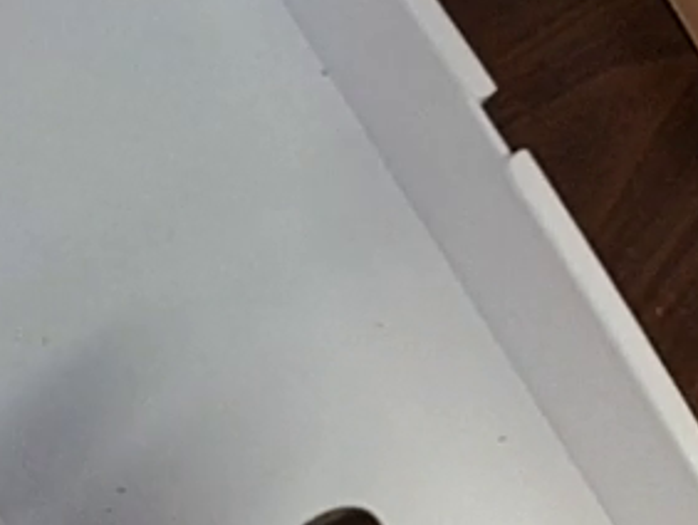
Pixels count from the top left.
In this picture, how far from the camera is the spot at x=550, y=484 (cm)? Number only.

16.2

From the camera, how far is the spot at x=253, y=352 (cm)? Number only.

15.2

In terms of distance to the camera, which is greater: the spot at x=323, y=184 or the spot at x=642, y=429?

spot at x=323, y=184

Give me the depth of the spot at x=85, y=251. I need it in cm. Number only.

14.7

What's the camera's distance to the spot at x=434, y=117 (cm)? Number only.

14.5

